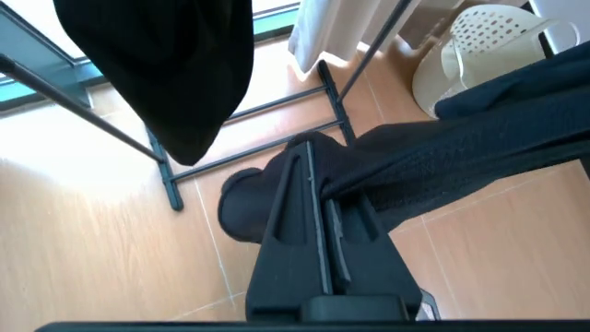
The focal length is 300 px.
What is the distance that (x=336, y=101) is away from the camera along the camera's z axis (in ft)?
4.25

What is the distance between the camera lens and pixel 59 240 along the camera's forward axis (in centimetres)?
112.5

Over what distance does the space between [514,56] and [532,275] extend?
921 millimetres

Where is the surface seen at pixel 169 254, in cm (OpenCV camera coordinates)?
(-48.3, 34.5, 115.3)

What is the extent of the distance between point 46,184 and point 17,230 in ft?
0.61

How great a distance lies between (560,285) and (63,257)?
2017 millimetres

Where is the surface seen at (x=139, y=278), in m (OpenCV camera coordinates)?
(-0.585, 0.426, 1.127)

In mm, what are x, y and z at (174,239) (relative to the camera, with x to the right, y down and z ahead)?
(-466, 288, 1165)

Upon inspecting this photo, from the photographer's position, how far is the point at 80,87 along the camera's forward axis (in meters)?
1.16

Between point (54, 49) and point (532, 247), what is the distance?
2.03 meters

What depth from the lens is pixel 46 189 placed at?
1163 millimetres

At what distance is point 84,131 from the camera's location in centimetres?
123.1

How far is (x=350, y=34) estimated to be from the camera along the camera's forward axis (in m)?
1.18

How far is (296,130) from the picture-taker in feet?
4.16

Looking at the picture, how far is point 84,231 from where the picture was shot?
1139 millimetres

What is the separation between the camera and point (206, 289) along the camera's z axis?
1.14 meters

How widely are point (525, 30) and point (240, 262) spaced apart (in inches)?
55.39

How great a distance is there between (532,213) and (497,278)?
33.6cm
